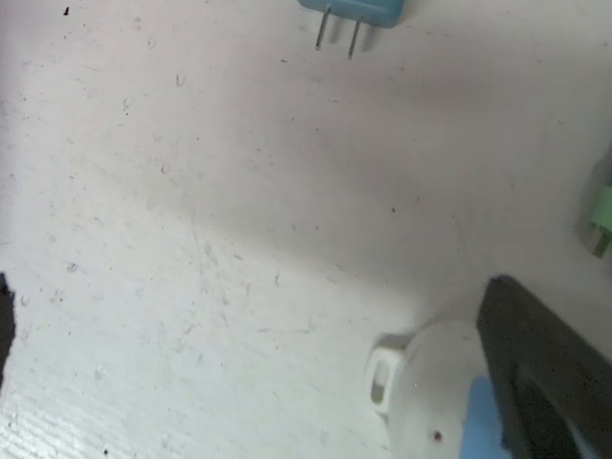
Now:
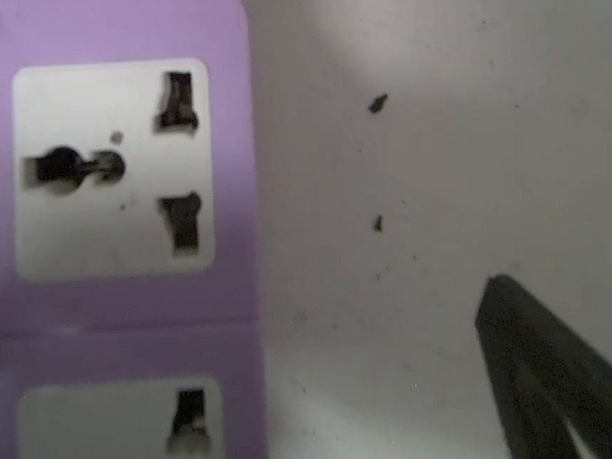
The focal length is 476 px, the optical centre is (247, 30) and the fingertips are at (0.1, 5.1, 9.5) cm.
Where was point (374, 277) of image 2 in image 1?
[62, 37]
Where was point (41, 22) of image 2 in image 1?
out of view
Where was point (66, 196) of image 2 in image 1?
out of view
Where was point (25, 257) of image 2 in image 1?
out of view
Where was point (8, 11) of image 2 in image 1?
out of view
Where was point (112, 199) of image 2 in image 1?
out of view
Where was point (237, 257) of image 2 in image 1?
out of view
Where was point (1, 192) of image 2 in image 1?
out of view
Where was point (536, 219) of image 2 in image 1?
out of view
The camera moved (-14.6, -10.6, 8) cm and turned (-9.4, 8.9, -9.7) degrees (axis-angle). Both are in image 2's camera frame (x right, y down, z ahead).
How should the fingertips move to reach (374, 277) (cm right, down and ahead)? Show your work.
In image 1: (62, 37)
Lens distortion: small
Corrected for the turn = (62, 37) rotated by (9.4, -8.9, 9.7) degrees = (-25, -85)
Shift in x = -25 - 374 = -399 px
Pixels from centre = -25 - 247 = -272 px
Depth = (focal length · move right - pixels from centre · move ahead) / shift = (476 · (-14.6) - (-272) · 8) / (-399) = (-6949.6 - (-2176)) / (-399) = -4773.6 / (-399) = 12.0 cm
Right of the camera ≈ 3.2 cm
Down from the camera ≈ 5.8 cm
From the fingertips = (right, down, depth) - fingertips = (3.2, 5.8, 12.0) - (0.1, 5.1, 9.5) = (3.1, 0.7, 2.5) cm
Is that point where the fingertips would close? no
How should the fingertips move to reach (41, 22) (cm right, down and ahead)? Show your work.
In image 1: out of view, so can't triangulate
Depth ≈ 8.4 cm
Right of the camera = (x - centre x) · depth / focal length = (41 - 247) · 8.4 / 476 = -3.6 cm
Down from the camera = (y - centre y) · depth / focal length = (22 - 30) · 8.4 / 476 = -0.1 cm
From the fingertips = (right, down, depth) - fingertips = (-3.6, -0.1, 8.4) - (0.1, 5.1, 9.5) = (-3.7, -5.2, -1.1) cm
Is that point where the fingertips would close? no
